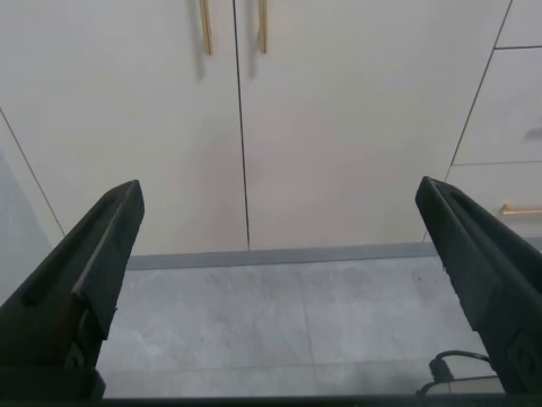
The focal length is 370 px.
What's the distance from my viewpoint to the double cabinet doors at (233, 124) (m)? Maybe 0.668 metres.
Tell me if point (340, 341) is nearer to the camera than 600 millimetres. No
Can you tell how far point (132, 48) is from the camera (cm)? Estimated at 56.5 centimetres.
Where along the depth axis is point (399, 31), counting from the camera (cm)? Around 58.1 centimetres.
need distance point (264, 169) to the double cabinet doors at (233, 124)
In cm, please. Estimated: 11.6 centimetres.
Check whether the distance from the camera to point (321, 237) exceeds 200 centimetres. No
